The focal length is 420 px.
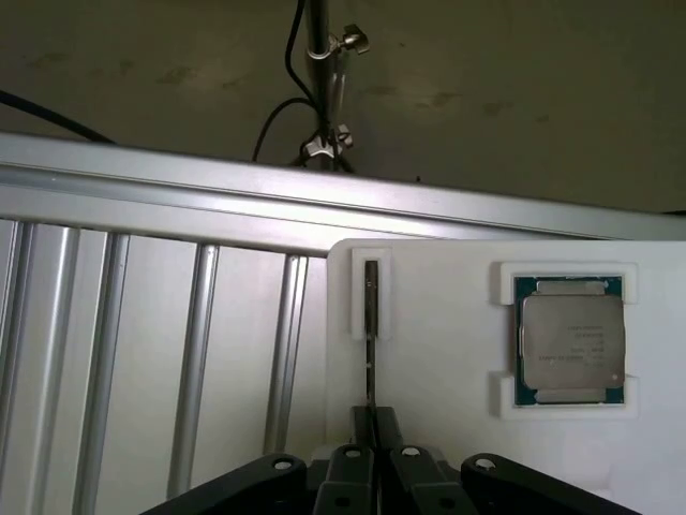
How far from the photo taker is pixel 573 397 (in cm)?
16.7

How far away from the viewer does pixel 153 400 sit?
184 mm

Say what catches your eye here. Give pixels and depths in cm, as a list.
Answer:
- ram [369, 321]: 15.9 cm
- white tray [451, 321]: 17.8 cm
- chip [569, 341]: 16.6 cm
- metal pole [318, 64]: 37.9 cm
- desk [129, 353]: 18.4 cm

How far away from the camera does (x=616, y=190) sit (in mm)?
1053

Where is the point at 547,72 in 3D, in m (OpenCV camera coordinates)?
(0.528, -0.489, 1.075)

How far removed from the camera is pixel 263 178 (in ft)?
0.615

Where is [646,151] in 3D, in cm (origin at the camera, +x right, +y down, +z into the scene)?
(77.9, -28.3, 106.7)

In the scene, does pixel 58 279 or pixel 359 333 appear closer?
pixel 359 333

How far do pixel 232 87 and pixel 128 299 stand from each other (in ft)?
3.218

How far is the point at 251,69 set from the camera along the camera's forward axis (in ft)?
3.425

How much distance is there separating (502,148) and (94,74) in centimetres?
102.6

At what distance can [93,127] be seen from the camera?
40.04 inches

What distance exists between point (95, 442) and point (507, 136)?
42.90 inches

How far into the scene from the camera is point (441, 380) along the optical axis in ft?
0.581

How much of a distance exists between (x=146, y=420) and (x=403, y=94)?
1026 millimetres

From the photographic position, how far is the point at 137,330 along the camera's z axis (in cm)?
18.5

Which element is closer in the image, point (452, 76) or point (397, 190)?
point (397, 190)

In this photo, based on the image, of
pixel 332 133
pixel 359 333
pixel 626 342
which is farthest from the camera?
pixel 332 133
